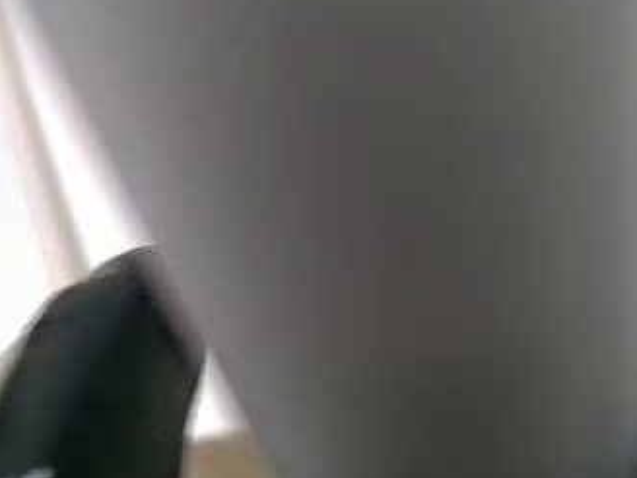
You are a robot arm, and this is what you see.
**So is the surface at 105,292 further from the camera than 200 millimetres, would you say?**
Nope

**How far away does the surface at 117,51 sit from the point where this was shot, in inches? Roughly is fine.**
The surface at 117,51 lies at roughly 2 inches from the camera.

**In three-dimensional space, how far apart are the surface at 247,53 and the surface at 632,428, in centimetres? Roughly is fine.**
distance from the surface at 247,53 to the surface at 632,428 is roughly 4 centimetres

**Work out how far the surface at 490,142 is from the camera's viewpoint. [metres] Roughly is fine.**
The surface at 490,142 has a depth from the camera of 0.06 metres.

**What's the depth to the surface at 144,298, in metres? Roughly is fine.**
The distance from the camera to the surface at 144,298 is 0.08 metres.

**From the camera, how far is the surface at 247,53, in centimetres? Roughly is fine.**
The estimated depth of the surface at 247,53 from the camera is 5 centimetres.

